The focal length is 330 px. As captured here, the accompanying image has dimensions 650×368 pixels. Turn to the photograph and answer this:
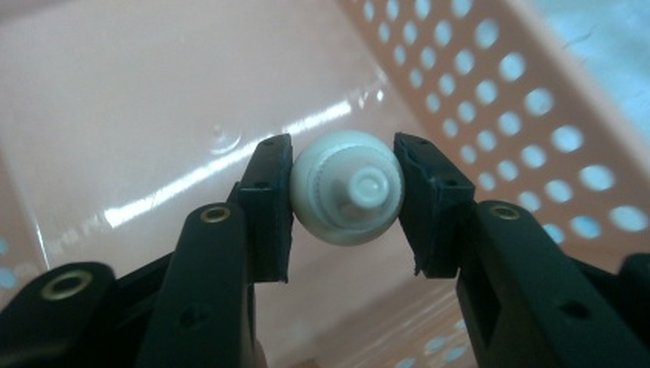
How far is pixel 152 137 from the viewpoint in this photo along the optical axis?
17.0 cm

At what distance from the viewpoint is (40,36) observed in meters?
0.18

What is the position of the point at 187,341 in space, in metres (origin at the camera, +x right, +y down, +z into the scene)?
(-0.019, 0.022, 0.045)

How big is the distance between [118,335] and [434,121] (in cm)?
15.2

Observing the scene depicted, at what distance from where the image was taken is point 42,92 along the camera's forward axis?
172 millimetres

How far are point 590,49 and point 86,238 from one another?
30.0 centimetres

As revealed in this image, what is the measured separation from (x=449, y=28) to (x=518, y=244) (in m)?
0.10

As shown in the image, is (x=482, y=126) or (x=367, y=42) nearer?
(x=482, y=126)

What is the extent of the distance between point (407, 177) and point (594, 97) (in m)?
0.06

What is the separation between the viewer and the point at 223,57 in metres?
0.18

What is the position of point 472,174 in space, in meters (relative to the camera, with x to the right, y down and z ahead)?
(0.070, -0.005, 0.158)

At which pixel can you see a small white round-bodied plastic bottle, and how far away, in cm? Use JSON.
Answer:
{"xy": [348, 193], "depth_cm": 8.6}

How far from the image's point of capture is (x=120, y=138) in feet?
0.55

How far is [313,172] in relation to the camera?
3.62 inches

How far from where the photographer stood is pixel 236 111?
0.580 feet

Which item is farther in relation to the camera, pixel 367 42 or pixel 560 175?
pixel 367 42

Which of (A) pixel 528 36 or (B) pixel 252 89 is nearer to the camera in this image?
(A) pixel 528 36

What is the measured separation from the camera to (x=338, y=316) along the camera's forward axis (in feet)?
0.51
